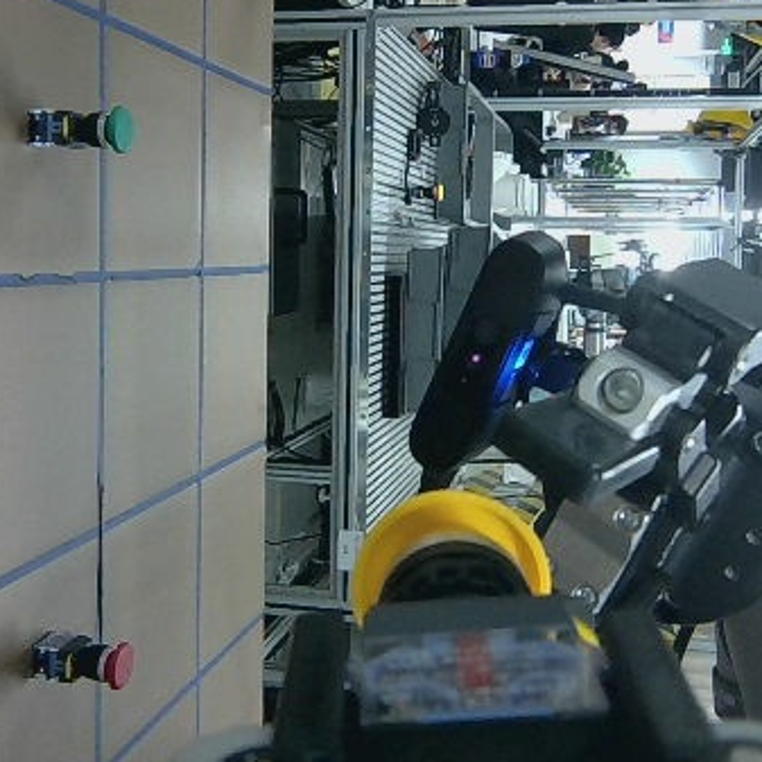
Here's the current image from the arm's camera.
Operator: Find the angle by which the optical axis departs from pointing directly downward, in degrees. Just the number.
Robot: 78
